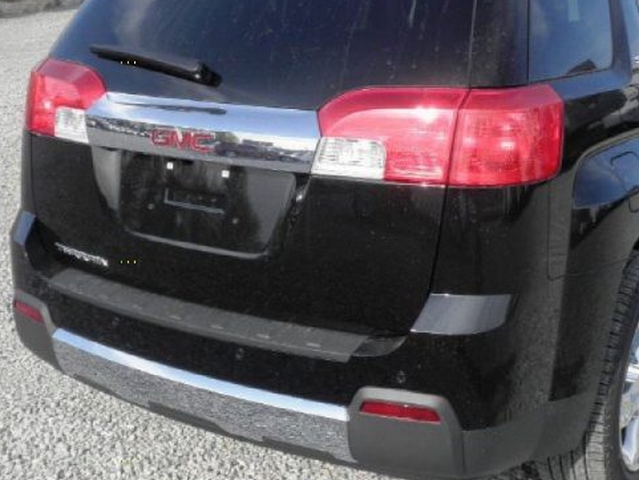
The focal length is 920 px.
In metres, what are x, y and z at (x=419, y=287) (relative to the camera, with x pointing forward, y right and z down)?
(2.19, 0.24, 0.11)

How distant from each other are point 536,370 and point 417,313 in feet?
1.15

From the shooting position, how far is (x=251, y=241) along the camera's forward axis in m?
2.36

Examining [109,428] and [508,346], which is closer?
[508,346]

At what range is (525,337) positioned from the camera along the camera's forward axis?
7.32ft

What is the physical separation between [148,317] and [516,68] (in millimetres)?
1178

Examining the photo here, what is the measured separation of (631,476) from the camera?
2813 mm

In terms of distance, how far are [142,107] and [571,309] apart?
1.25m

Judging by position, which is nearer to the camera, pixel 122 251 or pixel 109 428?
pixel 122 251

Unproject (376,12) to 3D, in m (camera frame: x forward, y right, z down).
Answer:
(2.29, 0.14, -0.57)

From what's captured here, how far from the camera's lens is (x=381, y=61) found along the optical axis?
2.23 m

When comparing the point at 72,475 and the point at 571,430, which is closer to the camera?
the point at 571,430

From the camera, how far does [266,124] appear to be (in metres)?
2.28

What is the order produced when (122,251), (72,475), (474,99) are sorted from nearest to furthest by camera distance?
(474,99) < (122,251) < (72,475)

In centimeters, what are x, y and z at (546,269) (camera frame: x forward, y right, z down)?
(223, 56, 7)

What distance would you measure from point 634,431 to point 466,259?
1104 mm

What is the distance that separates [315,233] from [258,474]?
1.17m

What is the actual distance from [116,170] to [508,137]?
1.10 meters

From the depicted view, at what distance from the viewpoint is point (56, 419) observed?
11.3 feet

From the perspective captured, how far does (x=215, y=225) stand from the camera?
241cm

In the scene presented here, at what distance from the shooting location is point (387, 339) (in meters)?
2.24

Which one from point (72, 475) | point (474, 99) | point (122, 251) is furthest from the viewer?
point (72, 475)

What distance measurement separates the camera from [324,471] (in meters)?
3.11
